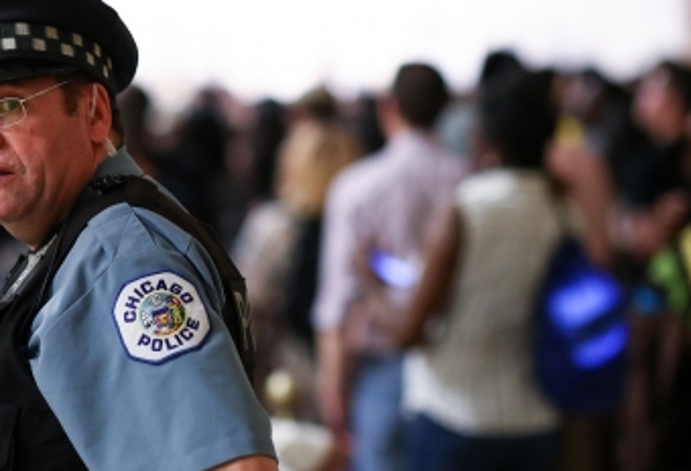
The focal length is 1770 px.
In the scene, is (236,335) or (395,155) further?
(395,155)

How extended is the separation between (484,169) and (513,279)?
37cm

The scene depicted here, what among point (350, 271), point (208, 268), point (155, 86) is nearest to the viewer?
point (208, 268)

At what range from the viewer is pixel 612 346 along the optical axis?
15.0 ft

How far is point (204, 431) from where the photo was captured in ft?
6.15

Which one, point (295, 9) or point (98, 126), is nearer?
point (98, 126)

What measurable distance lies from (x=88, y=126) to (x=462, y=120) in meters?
4.44

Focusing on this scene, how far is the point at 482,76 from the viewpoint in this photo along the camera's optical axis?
23.0 feet

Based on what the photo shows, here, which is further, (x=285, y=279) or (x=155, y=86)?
(x=155, y=86)

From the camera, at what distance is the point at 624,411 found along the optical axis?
6.27 metres

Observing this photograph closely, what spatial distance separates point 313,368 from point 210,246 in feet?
14.0

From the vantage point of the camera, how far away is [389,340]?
4.84m

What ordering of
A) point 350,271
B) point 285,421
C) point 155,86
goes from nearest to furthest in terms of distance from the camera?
point 285,421, point 350,271, point 155,86

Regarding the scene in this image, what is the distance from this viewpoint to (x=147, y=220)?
2010 mm

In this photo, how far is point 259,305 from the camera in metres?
6.15

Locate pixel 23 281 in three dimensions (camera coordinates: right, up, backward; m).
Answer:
(-0.37, -0.05, -2.03)

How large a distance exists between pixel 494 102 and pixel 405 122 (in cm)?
99

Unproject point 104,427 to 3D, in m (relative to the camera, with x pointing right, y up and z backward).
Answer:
(-0.26, -0.21, -1.92)

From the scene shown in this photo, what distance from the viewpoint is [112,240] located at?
77.6 inches

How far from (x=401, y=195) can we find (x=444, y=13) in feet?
36.1

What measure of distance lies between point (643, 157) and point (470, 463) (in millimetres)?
3116

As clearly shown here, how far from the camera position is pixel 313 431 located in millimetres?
3989

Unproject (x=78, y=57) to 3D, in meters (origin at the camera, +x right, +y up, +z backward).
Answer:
(-0.31, 0.21, -2.08)
